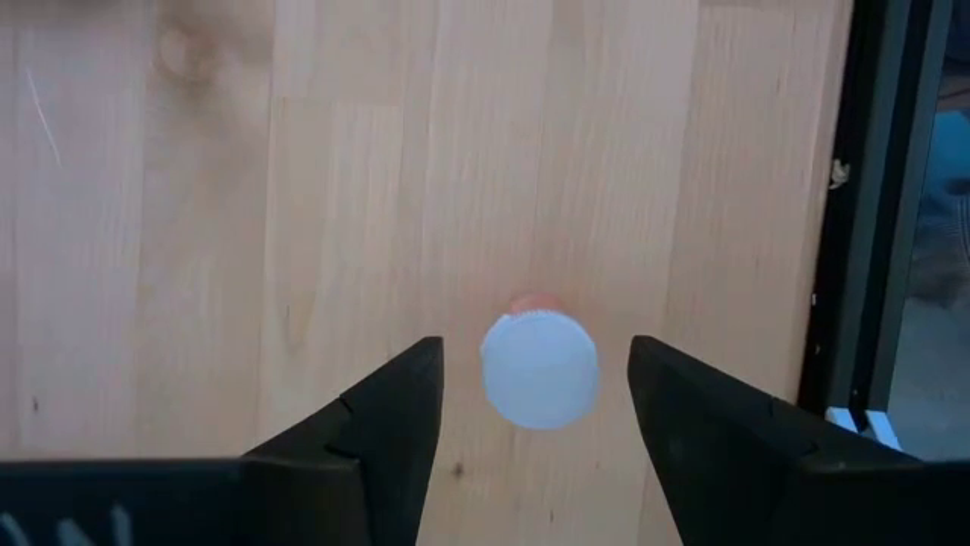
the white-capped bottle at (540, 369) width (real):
2.6 cm.
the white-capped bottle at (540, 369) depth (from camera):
10.9 cm.
